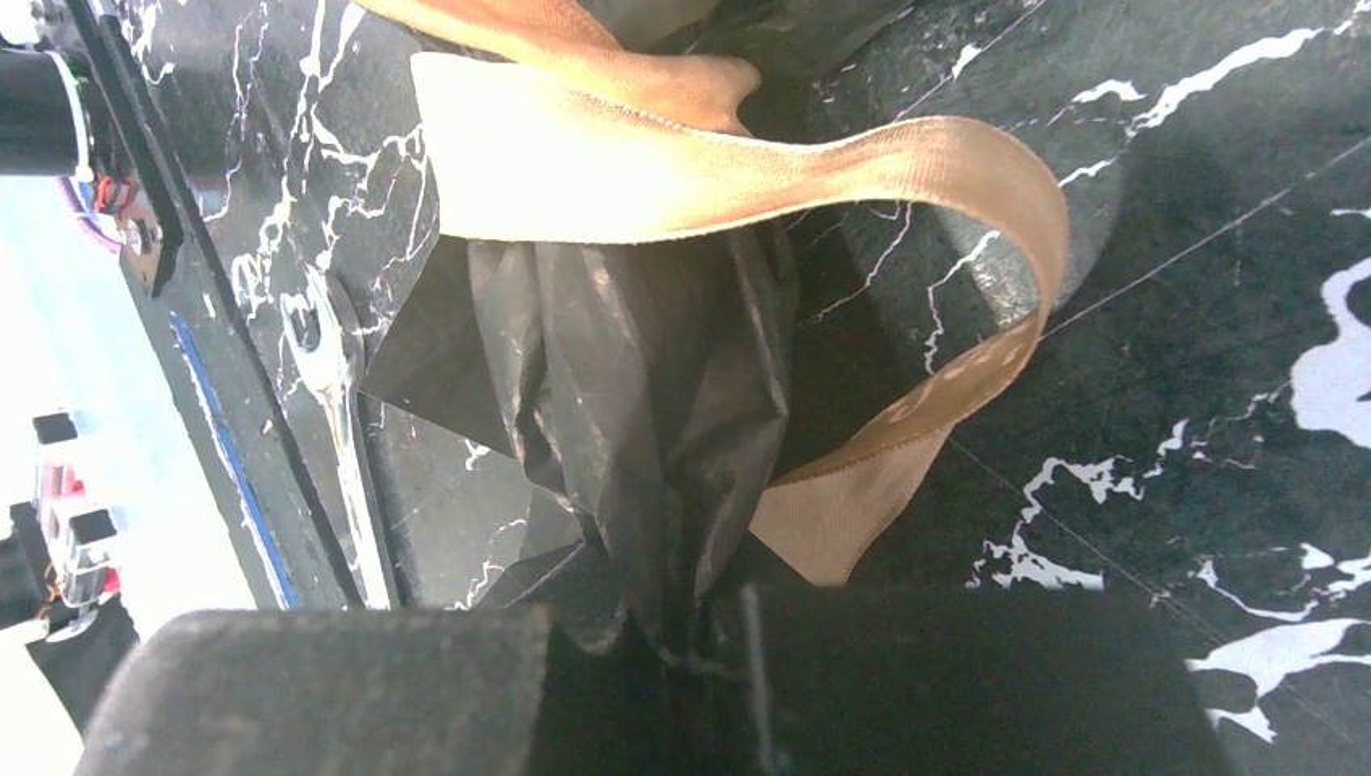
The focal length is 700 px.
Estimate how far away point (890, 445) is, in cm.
11.5
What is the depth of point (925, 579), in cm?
12.5
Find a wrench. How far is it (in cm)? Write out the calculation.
Pixel: (316, 314)
Opposite edges: (305, 272), (394, 573)
Size in the image = √((394 − 305)² + (573 − 272)²) = 314 px
True size ≈ 11.9 cm
Distance from the camera = focal length × true size / size in the image = 700 × 11.9 / 314 = 26.5 cm
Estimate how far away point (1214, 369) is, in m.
0.090
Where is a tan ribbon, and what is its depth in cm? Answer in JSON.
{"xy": [611, 117], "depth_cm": 9.0}
